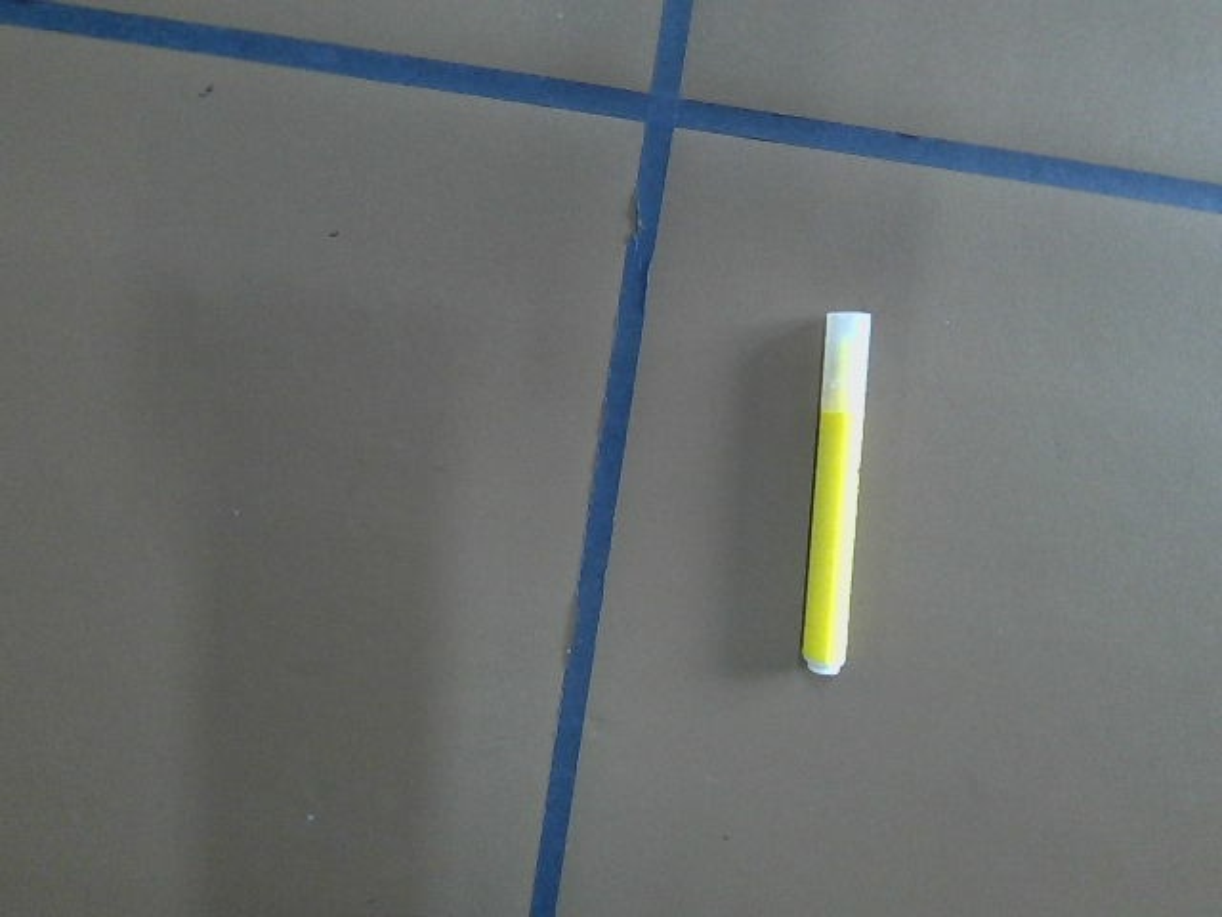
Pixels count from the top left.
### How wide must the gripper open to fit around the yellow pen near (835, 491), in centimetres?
approx. 1.6 centimetres

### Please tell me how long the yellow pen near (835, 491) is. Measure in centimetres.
approx. 13.4 centimetres

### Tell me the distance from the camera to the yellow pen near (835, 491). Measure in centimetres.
approx. 32.3 centimetres

